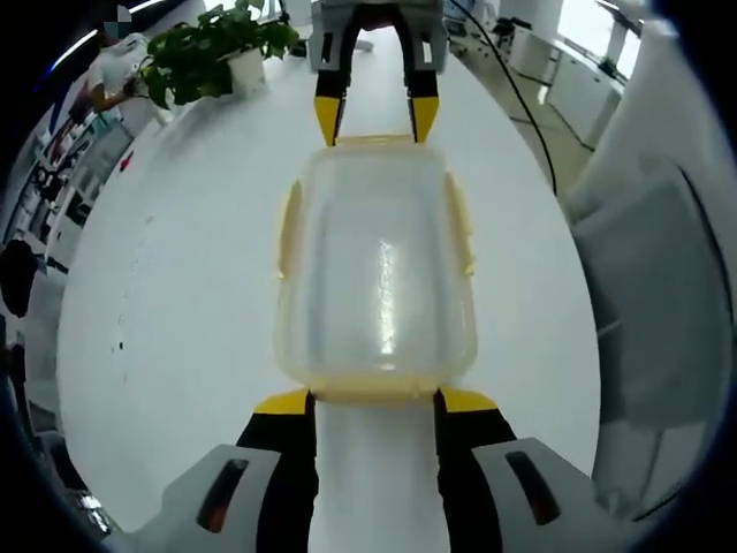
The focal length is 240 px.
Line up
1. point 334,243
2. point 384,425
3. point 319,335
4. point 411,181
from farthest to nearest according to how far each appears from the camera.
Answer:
point 411,181, point 334,243, point 319,335, point 384,425

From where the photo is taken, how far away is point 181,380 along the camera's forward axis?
0.18 metres

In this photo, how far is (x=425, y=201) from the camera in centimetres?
23.6

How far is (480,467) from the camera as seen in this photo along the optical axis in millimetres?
46

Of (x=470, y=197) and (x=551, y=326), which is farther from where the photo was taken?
(x=470, y=197)

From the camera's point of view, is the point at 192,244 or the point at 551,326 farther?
the point at 192,244

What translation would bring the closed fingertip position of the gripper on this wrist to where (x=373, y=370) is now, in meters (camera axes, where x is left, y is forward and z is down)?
(-0.002, 0.054, 0.021)

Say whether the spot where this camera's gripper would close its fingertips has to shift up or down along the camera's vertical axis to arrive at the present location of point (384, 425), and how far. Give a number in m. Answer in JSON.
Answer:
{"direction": "down", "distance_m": 0.063}

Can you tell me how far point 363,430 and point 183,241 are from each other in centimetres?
29.6

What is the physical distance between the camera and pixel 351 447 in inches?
6.14

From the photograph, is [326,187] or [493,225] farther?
[326,187]

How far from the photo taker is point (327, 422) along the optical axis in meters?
0.17

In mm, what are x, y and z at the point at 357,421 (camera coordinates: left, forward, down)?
(13, 165, 111)

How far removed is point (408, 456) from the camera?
151 millimetres

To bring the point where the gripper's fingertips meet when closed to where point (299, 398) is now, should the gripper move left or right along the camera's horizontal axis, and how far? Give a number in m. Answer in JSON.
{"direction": "left", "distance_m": 0.030}

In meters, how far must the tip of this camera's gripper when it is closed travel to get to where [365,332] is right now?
0.07

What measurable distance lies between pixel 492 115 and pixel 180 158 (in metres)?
0.57

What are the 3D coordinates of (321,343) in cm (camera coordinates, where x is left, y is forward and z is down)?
(4.2, 18.9, 5.4)

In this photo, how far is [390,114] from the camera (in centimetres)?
30.1

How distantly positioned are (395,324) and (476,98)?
0.42m

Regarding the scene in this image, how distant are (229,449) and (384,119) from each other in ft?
1.23

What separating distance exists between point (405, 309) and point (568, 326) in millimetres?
165

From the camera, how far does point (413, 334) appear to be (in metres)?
0.19

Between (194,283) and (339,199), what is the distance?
18.6cm

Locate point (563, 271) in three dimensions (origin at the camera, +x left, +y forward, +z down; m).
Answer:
(-0.198, 0.200, -0.006)

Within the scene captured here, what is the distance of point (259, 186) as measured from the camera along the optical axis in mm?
260

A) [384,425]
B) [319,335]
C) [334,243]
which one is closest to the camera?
[384,425]
